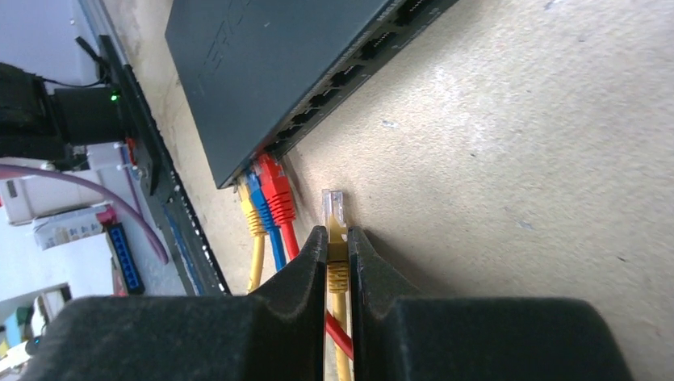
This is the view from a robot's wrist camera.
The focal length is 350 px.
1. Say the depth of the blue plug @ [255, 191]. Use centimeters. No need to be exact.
About 18 centimeters from the camera.
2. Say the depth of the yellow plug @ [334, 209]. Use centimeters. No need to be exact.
About 15 centimeters from the camera.
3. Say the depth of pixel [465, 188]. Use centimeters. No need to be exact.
About 11 centimeters from the camera.
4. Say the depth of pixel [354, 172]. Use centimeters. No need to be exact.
About 15 centimeters from the camera.
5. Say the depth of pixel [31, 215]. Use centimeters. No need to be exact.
About 68 centimeters from the camera.
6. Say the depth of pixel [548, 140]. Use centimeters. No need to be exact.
About 9 centimeters from the camera.
